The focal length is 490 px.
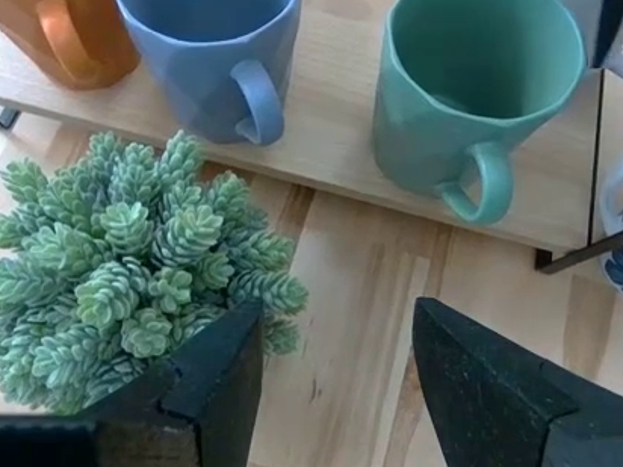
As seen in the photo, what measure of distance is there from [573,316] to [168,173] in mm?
269

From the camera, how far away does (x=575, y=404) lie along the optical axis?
0.063 meters

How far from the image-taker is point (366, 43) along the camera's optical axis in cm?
33.1

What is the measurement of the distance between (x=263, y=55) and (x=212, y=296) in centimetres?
11.2

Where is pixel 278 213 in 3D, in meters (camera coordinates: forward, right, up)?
(0.335, -0.022, 0.013)

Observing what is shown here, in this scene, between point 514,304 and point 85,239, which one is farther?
point 514,304

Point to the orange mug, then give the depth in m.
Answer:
(41,3), 0.228 m

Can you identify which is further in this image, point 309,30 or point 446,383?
point 309,30

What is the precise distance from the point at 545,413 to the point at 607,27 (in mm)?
205

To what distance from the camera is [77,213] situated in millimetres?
195

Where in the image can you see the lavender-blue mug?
(206,35)

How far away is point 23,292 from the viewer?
0.180 metres

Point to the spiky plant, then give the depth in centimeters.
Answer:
(124, 268), 18.2 centimeters

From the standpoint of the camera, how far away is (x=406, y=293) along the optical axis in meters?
0.320

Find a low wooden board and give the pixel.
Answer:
(334, 186)

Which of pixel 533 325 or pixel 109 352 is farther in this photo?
pixel 533 325

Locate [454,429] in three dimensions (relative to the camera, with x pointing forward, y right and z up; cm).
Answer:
(8.6, 2.5, -3.5)

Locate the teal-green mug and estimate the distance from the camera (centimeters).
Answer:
[471,82], 28.8 centimeters

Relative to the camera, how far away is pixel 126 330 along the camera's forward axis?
6.86 inches

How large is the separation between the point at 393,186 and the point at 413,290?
0.072 m

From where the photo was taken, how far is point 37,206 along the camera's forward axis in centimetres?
19.9

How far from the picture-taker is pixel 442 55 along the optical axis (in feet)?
0.910
